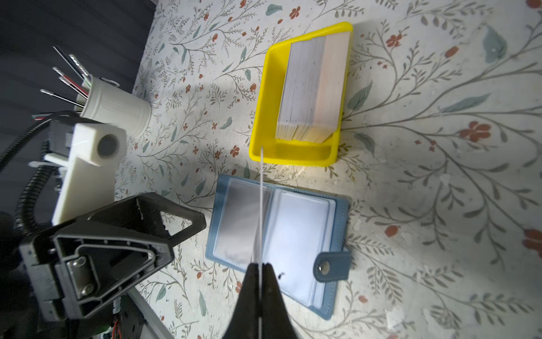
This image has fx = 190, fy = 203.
viewer distance to the point at 377,23 (cm) ... 20.2
Distance (the point at 79,204, the point at 377,23) (cm) ... 32.5
lens-to-point at 158,25 distance (cm) ... 53.6
dist the point at 158,25 to the point at 335,295 (cm) ... 70.4
the point at 335,295 z-depth (cm) ... 17.7
depth to the point at 400,279 (cm) ... 15.4
